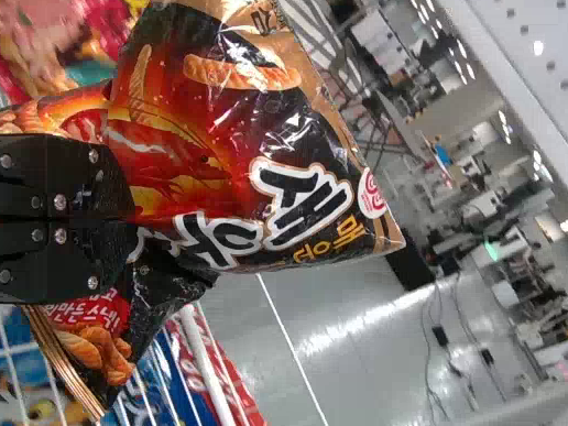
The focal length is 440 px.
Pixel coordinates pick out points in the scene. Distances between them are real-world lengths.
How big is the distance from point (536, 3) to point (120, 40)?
36.2 cm

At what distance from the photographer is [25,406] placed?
401 millimetres

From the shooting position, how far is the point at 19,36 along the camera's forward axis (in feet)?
1.26

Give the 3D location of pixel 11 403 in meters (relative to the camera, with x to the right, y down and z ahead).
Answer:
(-0.256, 0.180, 0.400)

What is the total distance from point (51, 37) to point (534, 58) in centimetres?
39.6

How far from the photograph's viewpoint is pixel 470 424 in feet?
0.99

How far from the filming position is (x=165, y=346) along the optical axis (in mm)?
446

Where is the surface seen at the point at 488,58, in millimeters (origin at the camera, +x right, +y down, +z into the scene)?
(146, -111, 310)

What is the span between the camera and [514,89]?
302 millimetres

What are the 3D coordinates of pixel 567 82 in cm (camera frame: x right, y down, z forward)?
(18.9, -8.8, 28.9)

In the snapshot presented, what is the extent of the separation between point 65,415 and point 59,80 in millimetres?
316

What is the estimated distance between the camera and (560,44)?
0.29 meters

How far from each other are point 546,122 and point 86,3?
396 millimetres

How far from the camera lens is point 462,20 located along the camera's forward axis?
1.049ft

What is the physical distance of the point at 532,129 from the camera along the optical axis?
29.5cm

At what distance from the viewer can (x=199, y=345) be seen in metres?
0.45
